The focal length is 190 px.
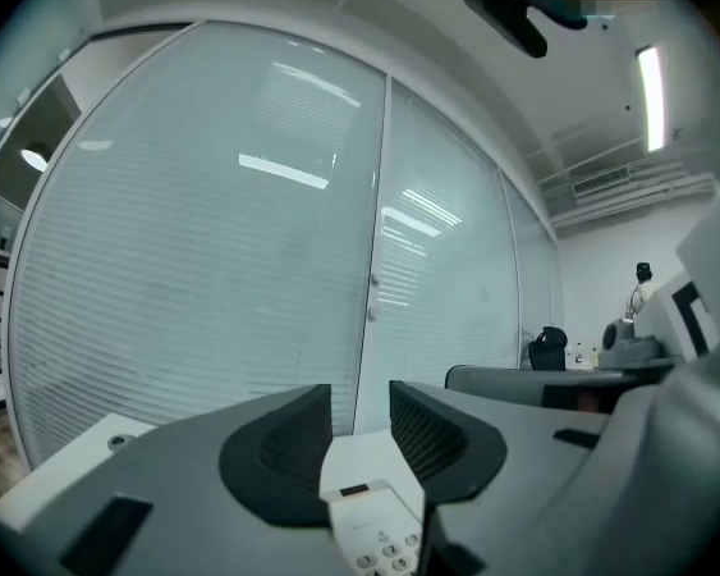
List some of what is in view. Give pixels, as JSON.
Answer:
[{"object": "telephone", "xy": [379, 531]}]

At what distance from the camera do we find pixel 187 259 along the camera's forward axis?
0.340 metres

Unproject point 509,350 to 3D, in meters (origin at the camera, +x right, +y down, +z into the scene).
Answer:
(0.849, 0.357, 0.922)

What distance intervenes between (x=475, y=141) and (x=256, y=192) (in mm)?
1523

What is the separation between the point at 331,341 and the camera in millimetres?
484

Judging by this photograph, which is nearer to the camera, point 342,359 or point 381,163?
point 342,359

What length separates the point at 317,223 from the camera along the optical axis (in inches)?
19.56

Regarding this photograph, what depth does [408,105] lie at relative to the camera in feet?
2.550

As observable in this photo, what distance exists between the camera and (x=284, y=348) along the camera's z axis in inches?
16.85

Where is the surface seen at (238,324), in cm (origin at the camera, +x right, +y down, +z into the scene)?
(-27.1, 8.3, 38.5)

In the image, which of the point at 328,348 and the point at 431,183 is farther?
the point at 431,183

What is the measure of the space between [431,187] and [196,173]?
82.5cm

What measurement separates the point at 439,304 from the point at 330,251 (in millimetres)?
424

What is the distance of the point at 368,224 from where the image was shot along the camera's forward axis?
0.569 meters

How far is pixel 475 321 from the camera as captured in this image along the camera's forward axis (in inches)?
30.17

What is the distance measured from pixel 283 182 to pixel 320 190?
106mm

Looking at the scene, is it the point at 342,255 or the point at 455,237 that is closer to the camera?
the point at 342,255

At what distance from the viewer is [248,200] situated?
415 mm
